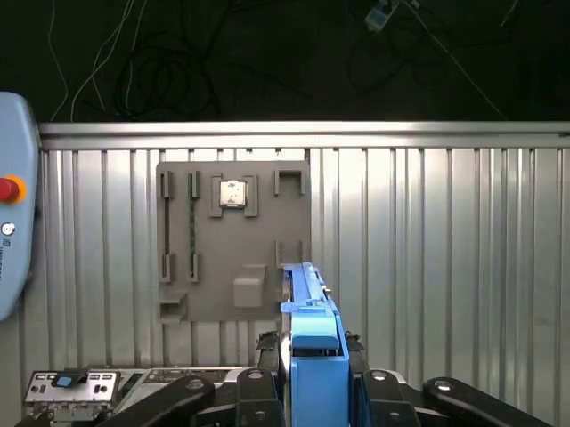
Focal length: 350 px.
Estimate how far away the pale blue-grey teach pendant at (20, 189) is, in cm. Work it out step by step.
Actual span ~ 25.3 cm
Edge pixels: (20, 95), (20, 294)
Span in pixels = 294 - 95 = 199 px
Distance = focal length * actual span / span in pixels = 350 * 25.3 / 199 = 44.5 cm
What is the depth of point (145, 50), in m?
1.274
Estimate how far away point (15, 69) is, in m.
1.297
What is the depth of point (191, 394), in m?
0.097
